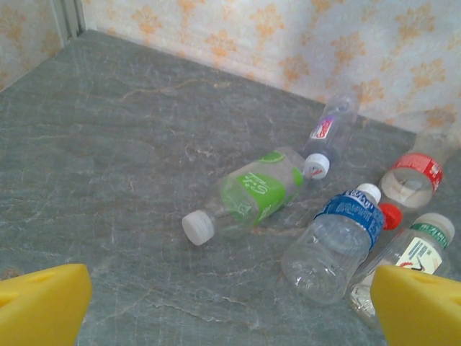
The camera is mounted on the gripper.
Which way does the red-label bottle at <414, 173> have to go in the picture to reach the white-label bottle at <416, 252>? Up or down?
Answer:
down
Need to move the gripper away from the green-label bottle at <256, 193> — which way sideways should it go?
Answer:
left
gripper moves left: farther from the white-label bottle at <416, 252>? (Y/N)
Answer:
Y
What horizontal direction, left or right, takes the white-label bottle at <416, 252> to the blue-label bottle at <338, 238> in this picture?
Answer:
left
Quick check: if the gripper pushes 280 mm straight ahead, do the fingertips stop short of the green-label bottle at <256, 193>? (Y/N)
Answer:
N
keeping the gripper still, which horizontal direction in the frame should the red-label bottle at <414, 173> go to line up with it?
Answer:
left
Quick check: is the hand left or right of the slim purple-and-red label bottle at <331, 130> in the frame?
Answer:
left
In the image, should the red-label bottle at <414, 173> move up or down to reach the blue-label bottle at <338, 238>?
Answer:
down
